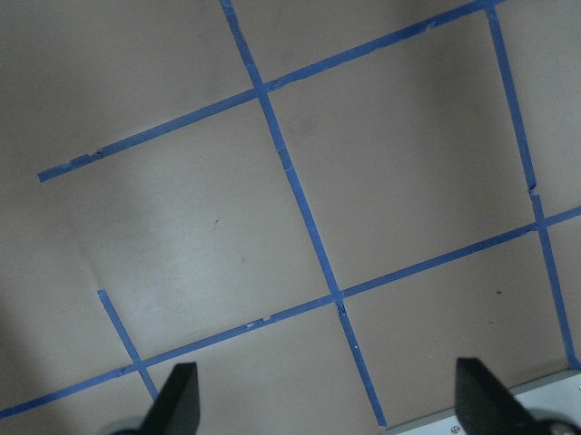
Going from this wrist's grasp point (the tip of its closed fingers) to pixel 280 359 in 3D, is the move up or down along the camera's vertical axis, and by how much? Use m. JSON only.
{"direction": "down", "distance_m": 0.111}

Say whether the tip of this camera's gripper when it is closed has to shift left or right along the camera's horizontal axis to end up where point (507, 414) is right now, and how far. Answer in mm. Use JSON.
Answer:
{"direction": "right", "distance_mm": 44}

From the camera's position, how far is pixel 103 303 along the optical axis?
1.581 feet

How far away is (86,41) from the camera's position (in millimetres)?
414

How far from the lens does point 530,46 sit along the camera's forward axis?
16.57 inches

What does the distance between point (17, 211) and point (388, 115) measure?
16.08 inches

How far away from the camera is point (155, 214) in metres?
0.458

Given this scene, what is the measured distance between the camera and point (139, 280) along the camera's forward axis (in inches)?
18.75

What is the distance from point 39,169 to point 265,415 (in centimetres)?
38.5

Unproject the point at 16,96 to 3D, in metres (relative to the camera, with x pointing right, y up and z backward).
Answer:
(-0.279, 0.123, -0.426)

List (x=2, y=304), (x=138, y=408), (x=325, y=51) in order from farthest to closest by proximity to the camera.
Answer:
(x=138, y=408), (x=2, y=304), (x=325, y=51)

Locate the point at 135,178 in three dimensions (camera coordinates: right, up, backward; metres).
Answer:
(-0.166, 0.041, -0.448)

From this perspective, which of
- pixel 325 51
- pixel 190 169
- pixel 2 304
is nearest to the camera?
pixel 325 51

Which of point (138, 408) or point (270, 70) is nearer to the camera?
point (270, 70)

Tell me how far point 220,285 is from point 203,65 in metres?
0.237

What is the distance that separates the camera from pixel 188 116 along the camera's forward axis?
1.421 feet

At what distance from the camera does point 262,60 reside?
42.1 cm

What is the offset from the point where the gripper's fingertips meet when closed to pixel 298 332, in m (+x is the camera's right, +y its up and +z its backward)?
(-0.005, -0.077, -0.334)

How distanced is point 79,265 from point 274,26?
33.2cm

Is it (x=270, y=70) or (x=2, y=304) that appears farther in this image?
(x=2, y=304)

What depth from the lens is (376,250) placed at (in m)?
0.472

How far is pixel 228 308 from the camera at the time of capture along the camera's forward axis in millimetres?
486

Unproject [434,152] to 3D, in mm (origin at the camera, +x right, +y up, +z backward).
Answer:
(150, 69, -446)

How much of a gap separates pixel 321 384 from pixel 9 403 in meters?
0.383

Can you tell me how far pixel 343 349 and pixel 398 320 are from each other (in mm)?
73

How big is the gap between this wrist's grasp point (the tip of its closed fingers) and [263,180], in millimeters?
309
